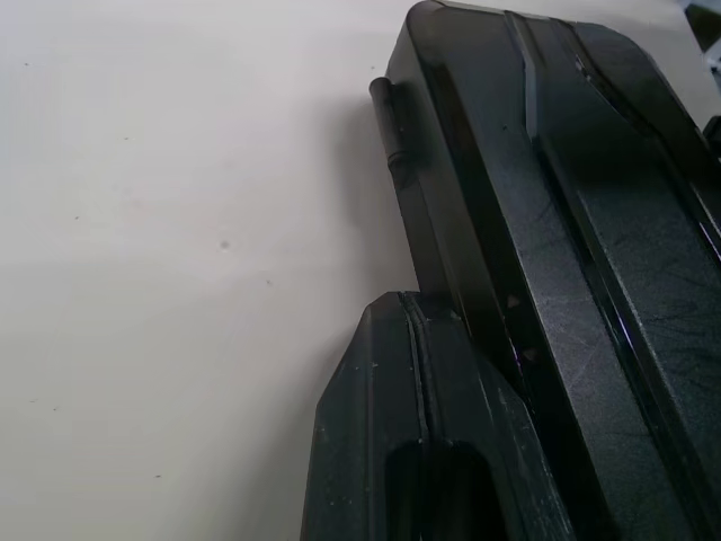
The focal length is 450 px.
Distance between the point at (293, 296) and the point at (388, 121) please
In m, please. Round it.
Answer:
About 0.05 m, straight-line.
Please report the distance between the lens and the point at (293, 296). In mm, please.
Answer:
98 mm.
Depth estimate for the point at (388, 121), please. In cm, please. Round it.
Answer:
The point at (388, 121) sits about 11 cm away.
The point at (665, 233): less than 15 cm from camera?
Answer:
yes
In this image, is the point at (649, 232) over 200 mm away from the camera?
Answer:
no
